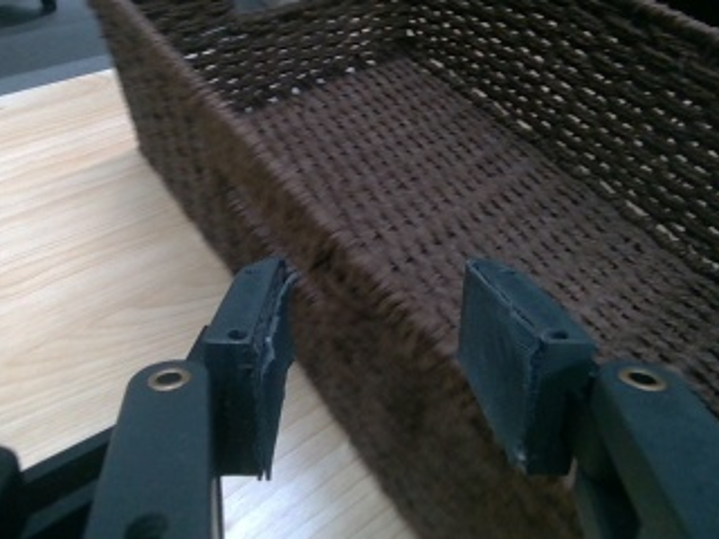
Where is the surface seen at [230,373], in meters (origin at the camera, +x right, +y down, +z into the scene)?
(-0.019, 0.016, 0.072)

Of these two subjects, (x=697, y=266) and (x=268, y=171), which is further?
(x=697, y=266)

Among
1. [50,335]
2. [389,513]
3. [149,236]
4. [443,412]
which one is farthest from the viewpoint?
[149,236]

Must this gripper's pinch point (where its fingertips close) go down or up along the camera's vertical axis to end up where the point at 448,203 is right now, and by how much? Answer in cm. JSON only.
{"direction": "up", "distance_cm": 5.0}

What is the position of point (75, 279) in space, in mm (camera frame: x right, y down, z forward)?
(-159, 6, 262)

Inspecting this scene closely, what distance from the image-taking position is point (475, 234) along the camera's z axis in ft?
0.993

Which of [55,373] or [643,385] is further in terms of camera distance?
[55,373]

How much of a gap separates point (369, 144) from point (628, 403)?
30.1 cm

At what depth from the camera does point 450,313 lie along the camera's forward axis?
0.265 meters

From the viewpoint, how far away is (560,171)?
1.143 ft

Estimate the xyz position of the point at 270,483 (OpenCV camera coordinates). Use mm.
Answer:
(-39, 94, 211)

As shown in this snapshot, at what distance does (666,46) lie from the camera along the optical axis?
28.2cm

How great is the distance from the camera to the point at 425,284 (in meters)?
0.275

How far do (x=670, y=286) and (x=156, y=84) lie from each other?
304 mm

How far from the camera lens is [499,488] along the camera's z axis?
0.139 m

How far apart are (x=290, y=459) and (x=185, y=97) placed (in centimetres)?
16.7

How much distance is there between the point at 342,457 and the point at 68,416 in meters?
0.128

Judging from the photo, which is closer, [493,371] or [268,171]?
[493,371]

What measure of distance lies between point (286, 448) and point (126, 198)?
0.627 ft

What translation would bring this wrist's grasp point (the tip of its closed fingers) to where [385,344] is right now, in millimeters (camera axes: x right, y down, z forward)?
(6, 17, 45)

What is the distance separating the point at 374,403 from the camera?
18.7cm

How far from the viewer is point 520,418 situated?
79mm

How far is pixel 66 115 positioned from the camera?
34.8 cm

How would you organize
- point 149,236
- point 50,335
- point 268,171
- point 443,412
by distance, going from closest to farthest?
point 443,412
point 268,171
point 50,335
point 149,236

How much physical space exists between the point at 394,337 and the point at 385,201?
0.566ft

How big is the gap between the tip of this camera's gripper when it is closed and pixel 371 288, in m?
0.038

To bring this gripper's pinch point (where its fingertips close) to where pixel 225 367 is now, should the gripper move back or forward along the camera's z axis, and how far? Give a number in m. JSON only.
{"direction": "back", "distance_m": 0.042}
